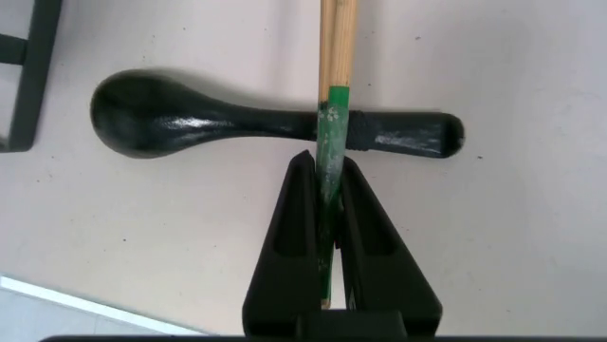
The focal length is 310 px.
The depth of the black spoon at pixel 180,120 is 5.0 inches.
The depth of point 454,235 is 5.8 inches.
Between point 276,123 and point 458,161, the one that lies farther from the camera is point 458,161.
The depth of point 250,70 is 5.8 inches.
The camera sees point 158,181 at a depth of 6.2 inches.
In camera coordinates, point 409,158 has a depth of 5.7 inches.
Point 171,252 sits 6.4 inches from the camera.
